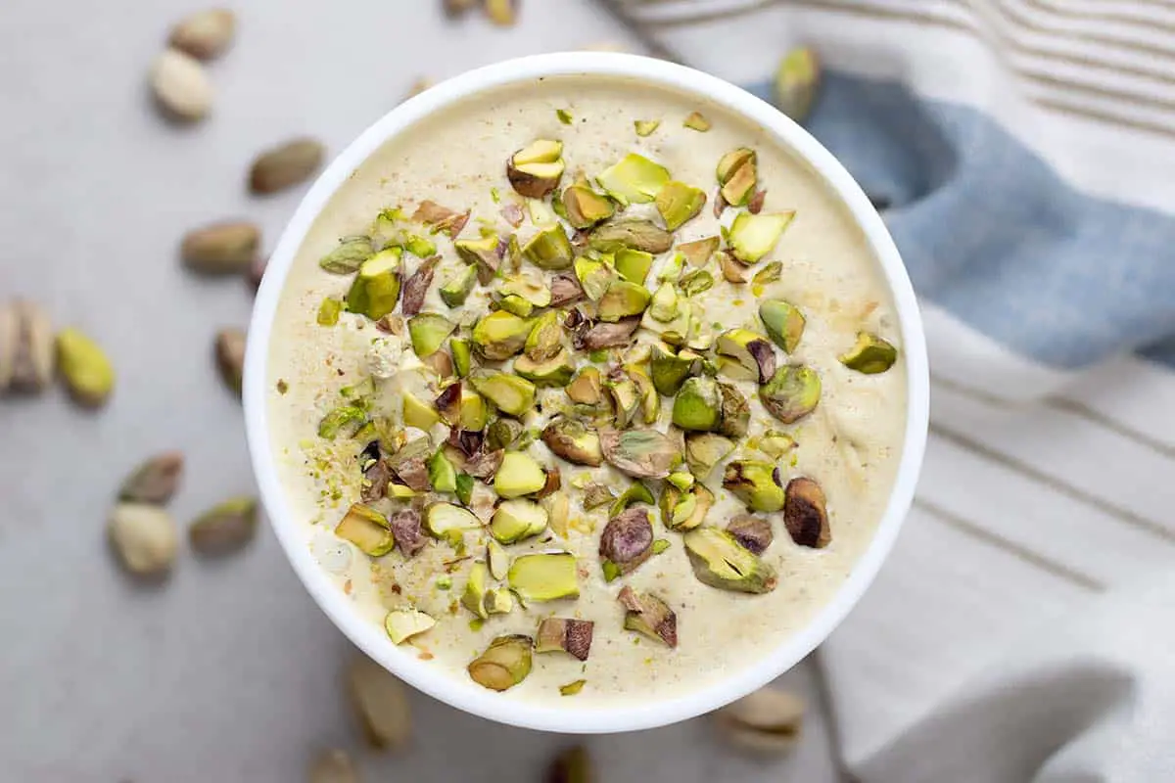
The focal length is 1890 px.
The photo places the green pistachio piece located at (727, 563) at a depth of 302 mm.
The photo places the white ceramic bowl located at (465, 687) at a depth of 308 mm.
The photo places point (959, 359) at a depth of 371 mm.
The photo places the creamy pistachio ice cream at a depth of 303 mm.
